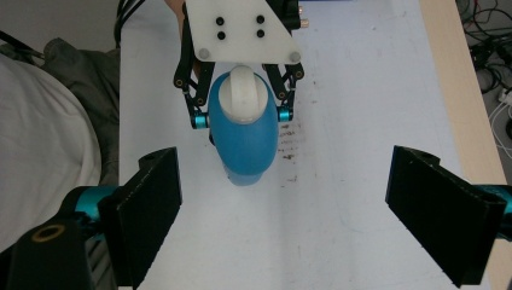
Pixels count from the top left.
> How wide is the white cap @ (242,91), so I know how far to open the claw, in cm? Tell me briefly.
The white cap @ (242,91) measures 3.5 cm across.
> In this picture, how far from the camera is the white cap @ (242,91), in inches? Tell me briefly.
The white cap @ (242,91) lies at roughly 7.0 in from the camera.
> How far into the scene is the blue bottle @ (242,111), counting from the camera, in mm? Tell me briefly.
The blue bottle @ (242,111) is at a depth of 183 mm.
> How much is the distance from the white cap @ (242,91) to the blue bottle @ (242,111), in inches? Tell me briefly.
The distance separating the white cap @ (242,91) and the blue bottle @ (242,111) is roughly 0.6 in.
